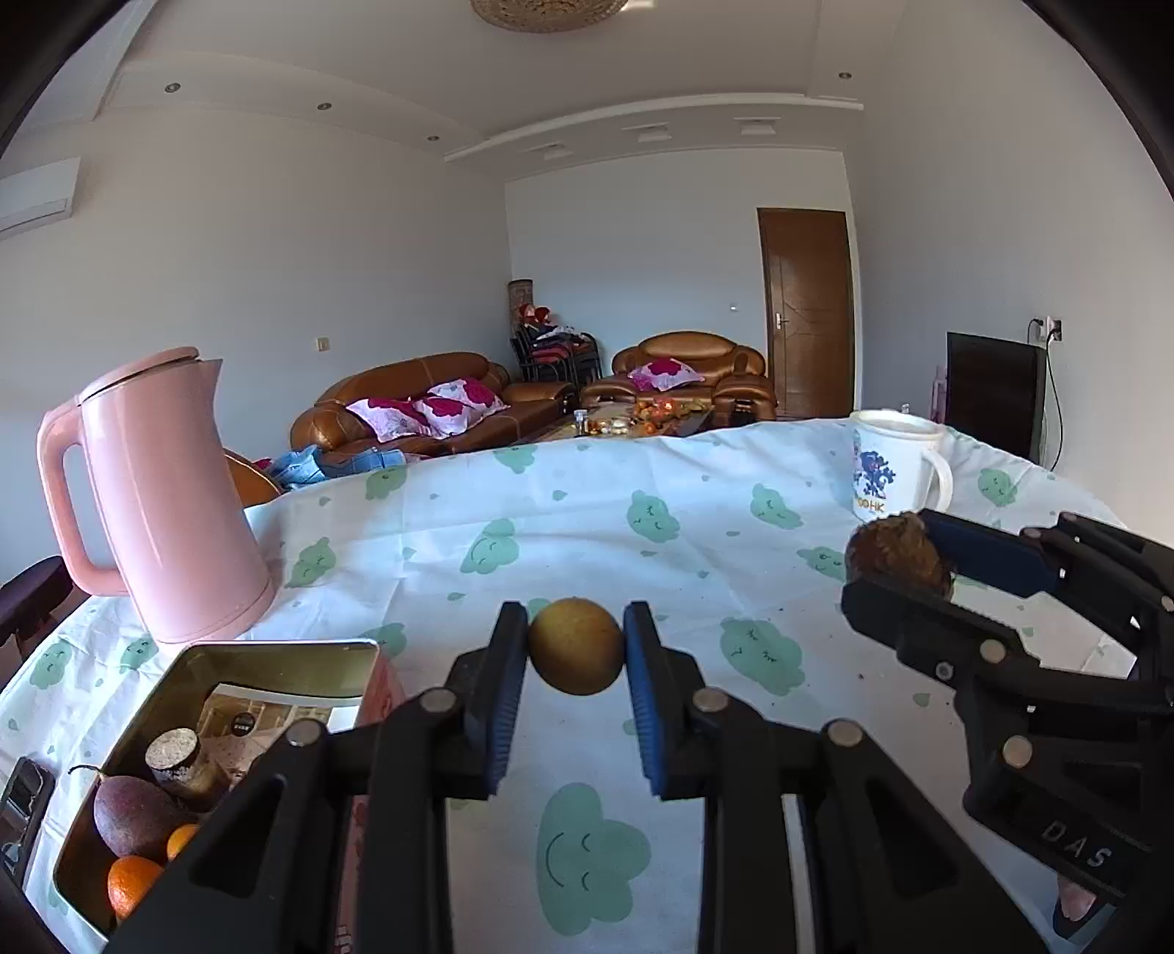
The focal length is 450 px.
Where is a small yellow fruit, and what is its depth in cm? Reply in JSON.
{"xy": [577, 646], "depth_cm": 10.6}
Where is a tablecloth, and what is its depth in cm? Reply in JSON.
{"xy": [661, 470], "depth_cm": 43.0}
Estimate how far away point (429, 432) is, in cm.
242.4
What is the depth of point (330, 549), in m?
0.375
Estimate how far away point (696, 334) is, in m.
3.686
